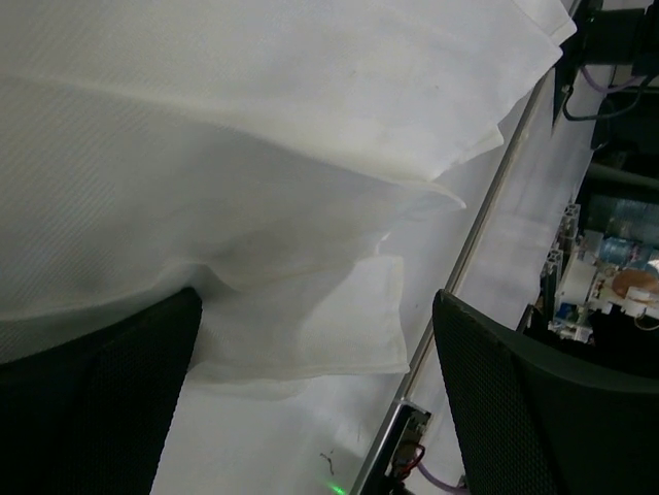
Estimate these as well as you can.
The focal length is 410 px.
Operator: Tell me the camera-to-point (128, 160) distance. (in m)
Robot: 0.115 m
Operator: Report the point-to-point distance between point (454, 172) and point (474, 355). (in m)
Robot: 0.248 m
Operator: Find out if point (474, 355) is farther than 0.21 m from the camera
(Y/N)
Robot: N
